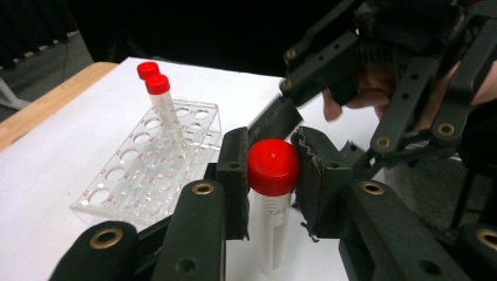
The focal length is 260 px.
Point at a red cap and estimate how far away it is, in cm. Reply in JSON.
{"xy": [273, 165], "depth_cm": 8.4}
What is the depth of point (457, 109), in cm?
10.2
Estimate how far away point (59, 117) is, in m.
0.404
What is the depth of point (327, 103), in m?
0.183
